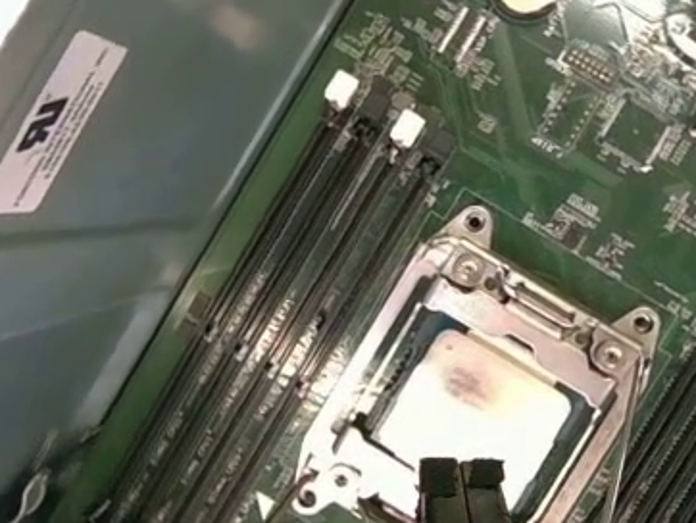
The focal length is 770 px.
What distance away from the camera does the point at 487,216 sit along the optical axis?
214 mm

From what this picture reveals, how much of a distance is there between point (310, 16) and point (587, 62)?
0.079 m

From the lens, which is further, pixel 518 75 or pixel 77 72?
pixel 518 75

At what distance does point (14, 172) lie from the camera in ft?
0.371

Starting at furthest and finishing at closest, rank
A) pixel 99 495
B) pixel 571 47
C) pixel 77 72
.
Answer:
pixel 99 495
pixel 571 47
pixel 77 72

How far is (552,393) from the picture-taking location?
0.210 meters

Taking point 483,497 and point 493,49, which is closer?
point 483,497

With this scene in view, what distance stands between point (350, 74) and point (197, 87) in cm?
7.0

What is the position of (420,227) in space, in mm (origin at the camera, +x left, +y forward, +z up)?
(-21, 218, 10)

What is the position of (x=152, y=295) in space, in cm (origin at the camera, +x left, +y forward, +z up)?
(5.4, 21.9, -0.9)

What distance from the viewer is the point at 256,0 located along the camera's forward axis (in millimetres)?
159

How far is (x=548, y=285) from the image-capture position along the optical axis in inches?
8.47

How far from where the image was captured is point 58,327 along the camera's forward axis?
0.169 meters

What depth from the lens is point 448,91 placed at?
0.214m

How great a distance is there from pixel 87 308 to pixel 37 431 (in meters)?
0.044

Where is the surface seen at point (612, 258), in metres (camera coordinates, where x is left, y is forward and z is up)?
(-0.075, 0.212, 0.001)

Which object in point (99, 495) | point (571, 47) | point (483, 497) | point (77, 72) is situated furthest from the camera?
point (99, 495)

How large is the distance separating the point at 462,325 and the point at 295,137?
72mm

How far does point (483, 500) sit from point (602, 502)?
0.098 m

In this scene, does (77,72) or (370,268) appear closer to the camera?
(77,72)

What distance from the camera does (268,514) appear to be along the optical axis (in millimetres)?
231

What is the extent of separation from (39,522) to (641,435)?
0.175 metres

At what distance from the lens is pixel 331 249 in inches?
8.65
